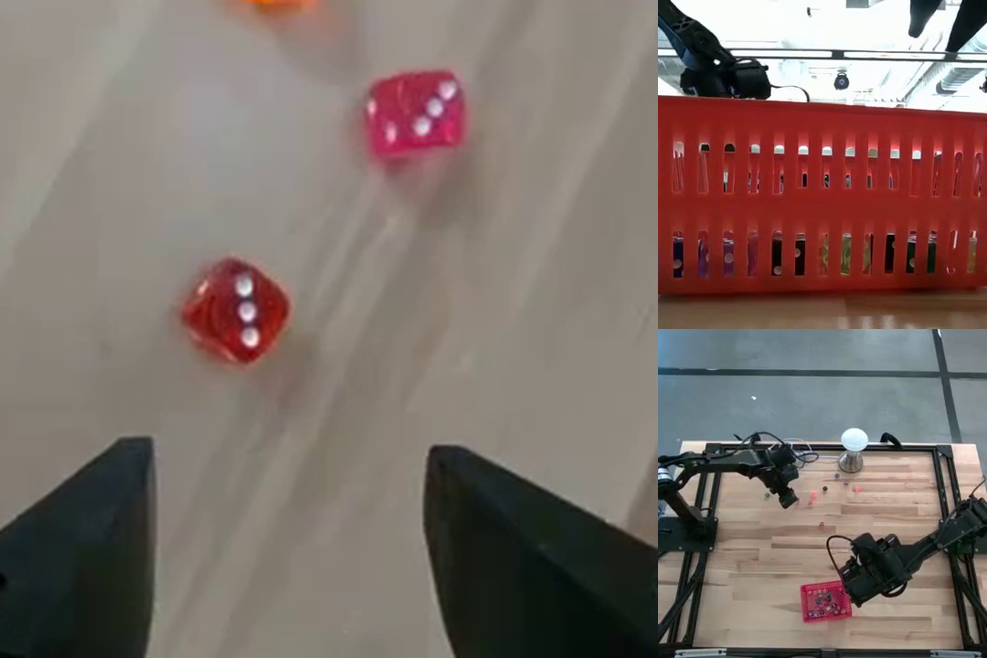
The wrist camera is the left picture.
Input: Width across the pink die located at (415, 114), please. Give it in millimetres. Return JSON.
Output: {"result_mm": 19}
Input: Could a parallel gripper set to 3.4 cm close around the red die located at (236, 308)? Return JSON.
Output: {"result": true}
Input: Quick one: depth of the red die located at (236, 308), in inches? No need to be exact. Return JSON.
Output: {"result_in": 6}
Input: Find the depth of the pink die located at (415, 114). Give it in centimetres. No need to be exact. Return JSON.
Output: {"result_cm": 16}
